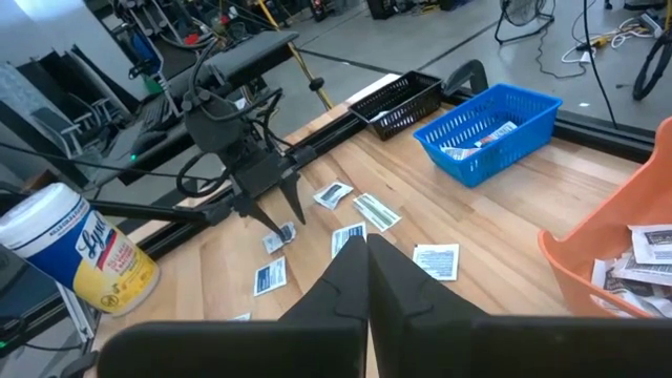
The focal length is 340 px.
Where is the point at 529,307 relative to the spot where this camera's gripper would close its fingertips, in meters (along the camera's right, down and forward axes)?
(0.164, 0.084, 0.189)

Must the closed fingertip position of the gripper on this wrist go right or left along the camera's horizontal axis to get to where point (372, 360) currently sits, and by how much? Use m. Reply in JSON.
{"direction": "right", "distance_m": 0.027}

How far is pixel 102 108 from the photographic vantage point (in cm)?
485.3

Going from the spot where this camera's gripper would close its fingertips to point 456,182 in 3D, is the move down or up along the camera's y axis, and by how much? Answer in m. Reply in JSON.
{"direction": "up", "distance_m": 0.031}

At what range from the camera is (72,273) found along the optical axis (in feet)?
1.592

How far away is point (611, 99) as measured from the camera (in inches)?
65.93

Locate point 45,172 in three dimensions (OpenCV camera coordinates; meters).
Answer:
(-3.964, -0.255, 4.642)

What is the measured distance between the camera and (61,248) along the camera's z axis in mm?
467

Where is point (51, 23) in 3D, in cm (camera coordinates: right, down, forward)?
(-359.8, -214.8, 431.5)

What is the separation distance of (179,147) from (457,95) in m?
0.835

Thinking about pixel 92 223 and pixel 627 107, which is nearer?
pixel 92 223

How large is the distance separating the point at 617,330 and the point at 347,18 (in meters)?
6.257

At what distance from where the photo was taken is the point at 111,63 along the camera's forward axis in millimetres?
4773

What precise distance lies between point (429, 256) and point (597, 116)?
1.770m

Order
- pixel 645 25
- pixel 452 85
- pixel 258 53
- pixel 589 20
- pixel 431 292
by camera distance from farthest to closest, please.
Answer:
pixel 589 20
pixel 645 25
pixel 258 53
pixel 452 85
pixel 431 292

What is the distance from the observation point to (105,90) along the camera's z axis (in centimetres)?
476.9

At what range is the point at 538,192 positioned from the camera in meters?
0.387

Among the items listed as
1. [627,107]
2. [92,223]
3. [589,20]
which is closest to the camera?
[92,223]

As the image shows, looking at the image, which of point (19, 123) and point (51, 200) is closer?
point (51, 200)

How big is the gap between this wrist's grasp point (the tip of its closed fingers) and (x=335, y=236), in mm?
372

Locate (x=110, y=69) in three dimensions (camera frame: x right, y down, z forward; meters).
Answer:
(-3.158, -1.726, 4.787)

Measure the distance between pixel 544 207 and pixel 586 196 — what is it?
0.041 m

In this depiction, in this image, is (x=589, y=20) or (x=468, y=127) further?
(x=589, y=20)

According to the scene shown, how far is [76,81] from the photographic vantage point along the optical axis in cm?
456.2

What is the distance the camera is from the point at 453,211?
0.422 m

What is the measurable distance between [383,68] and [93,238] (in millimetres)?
3227

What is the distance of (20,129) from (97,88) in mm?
1250
